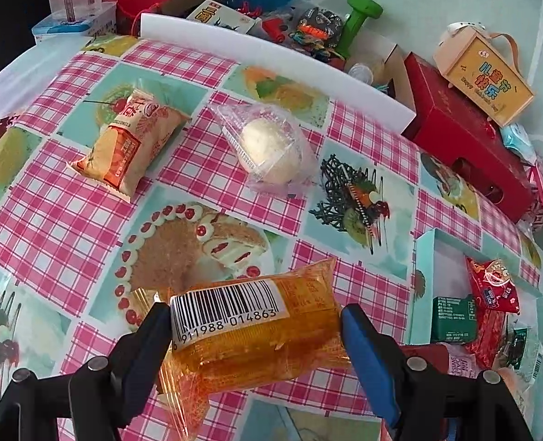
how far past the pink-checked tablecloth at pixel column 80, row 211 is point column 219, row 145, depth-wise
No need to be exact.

Around 7 cm.

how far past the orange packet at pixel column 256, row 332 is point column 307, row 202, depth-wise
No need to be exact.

Around 14 cm.

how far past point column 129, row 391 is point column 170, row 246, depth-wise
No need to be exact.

Around 13 cm.

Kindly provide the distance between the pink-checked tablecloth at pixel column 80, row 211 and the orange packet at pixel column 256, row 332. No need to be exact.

Around 17 cm.

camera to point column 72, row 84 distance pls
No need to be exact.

Around 22 cm.

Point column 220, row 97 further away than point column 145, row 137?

Yes.

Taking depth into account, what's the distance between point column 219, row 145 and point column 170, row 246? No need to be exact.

Around 11 cm.

